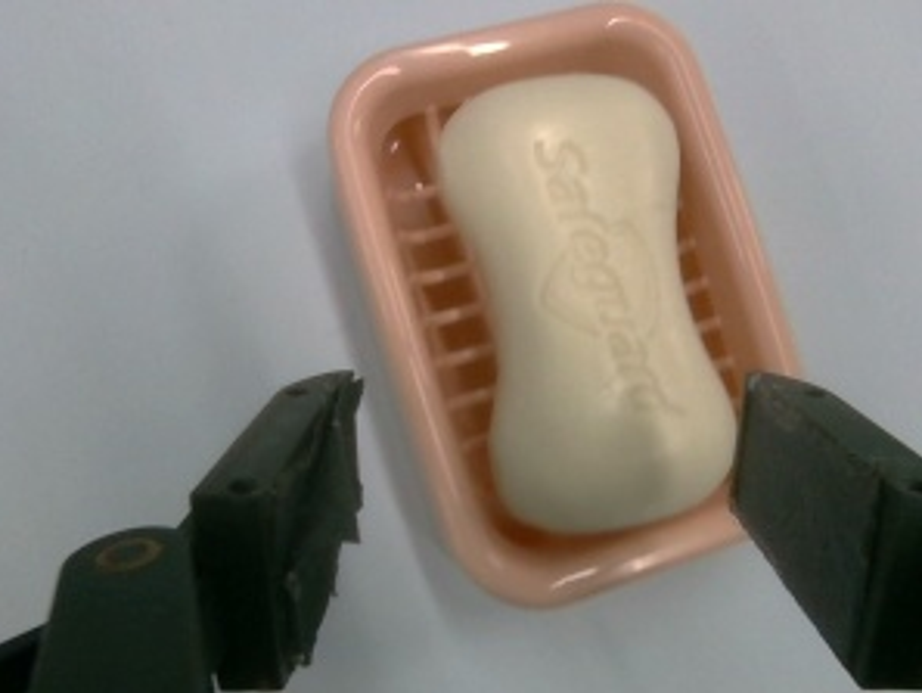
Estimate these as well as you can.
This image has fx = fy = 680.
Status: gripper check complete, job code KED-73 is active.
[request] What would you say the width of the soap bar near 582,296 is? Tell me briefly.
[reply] The estimated width of the soap bar near 582,296 is 4.0 cm.
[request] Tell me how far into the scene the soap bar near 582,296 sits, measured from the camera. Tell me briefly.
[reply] The depth of the soap bar near 582,296 is 13.2 cm.
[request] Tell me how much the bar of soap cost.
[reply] I can't tell from the photo how much the soap cost.
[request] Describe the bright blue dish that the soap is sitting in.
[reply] The dish isn't bright blue; it is a pink, rounded rectangular dish with a ridged grid inside.
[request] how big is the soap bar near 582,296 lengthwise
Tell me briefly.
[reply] Measured along its longest side, the soap bar near 582,296 is about 9.3 cm.
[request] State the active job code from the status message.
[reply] The active job code is KED-73.
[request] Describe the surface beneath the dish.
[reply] It is a plain, smooth-looking surface in a pale bluish grey.
